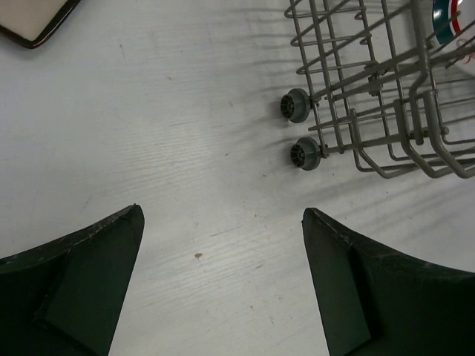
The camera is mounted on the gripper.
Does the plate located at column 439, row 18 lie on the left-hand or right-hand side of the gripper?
right
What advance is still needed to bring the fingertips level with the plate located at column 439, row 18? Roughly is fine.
approx. 34 cm
